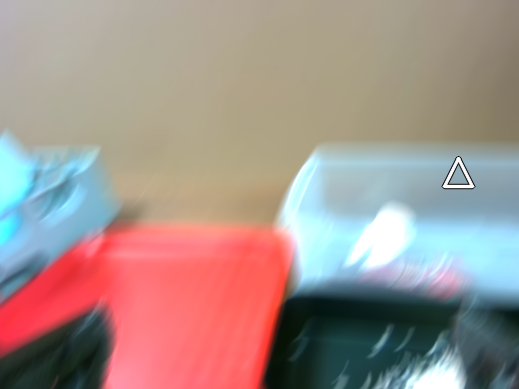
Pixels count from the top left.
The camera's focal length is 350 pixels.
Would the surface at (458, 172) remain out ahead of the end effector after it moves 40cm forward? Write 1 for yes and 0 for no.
0
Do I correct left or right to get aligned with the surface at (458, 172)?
Right
